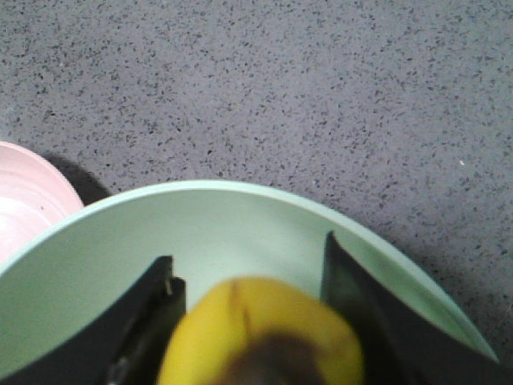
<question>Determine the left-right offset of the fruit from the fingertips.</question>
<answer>right 0.1 cm</answer>
